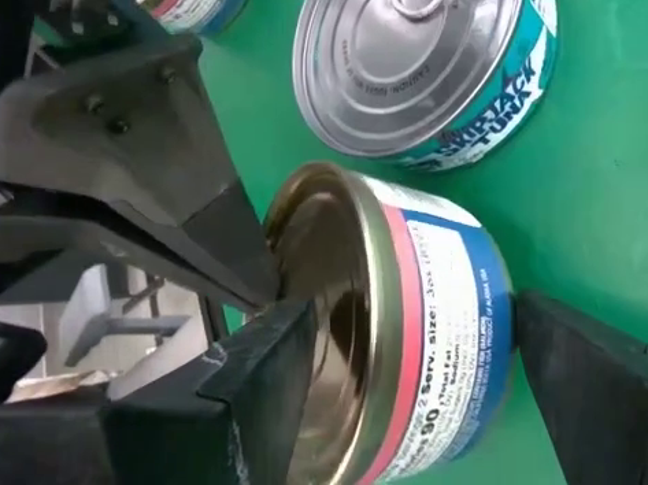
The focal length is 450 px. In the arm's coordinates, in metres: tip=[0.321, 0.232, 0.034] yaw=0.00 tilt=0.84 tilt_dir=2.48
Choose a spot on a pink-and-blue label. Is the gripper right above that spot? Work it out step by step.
Pink-and-blue label: at (413, 321)
Going straight down, the gripper lands at: (425, 311)
Gap right in the image ≈ 0.004 m
Gap up in the image ≈ -0.002 m
Image right, in the arm's axes = (cos(yaw), sin(yaw)) = (cos(0.00), sin(0.00)) = (1.000, 0.000)
Image up, in the arm's axes = (-sin(yaw), cos(yaw)) = (0.000, 1.000)
Move = gap right × image right + gap up × image up = 0.004 × (1.000, 0.000) + (-0.002) × (0.000, 1.000) = (0.004, -0.002) m
Goal = tip + move = (0.321, 0.232) + (0.004, -0.002) = (0.325, 0.230) m
Length of the move = √(0.004² + (-0.002)²) = 0.004 m
Lined up (within 0.02 m)? 0.004 < 0.02, so yes
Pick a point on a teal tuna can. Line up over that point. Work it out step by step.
Teal tuna can: at (425, 74)
Going straight down, the gripper lands at: (425, 311)
Gap right in the image ≈ -0.004 m
Gap up in the image ≈ 0.065 m
Image right, in the arm's axes = (cos(yaw), sin(yaw)) = (cos(0.00), sin(0.00)) = (1.000, 0.000)
Image up, in the arm's axes = (-sin(yaw), cos(yaw)) = (0.000, 1.000)
Move = gap right × image right + gap up × image up = -0.004 × (1.000, 0.000) + 0.065 × (0.000, 1.000) = (-0.004, 0.065) m
Goal = tip + move = (0.321, 0.232) + (-0.004, 0.065) = (0.317, 0.297) m
Length of the move = √((-0.004)² + 0.065²) = 0.065 m
Lined up before moving (within 0.02 m)? 0.065 ≥ 0.02, so no
